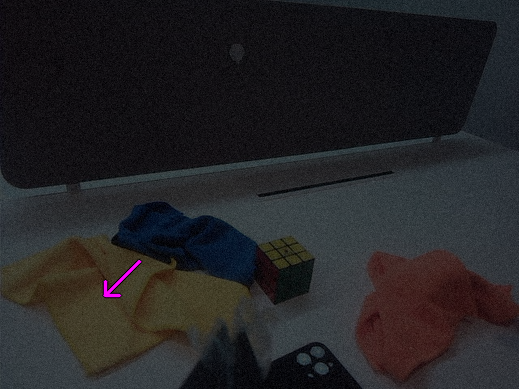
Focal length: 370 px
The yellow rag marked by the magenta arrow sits 42 centimeters from the gripper's fingertips.
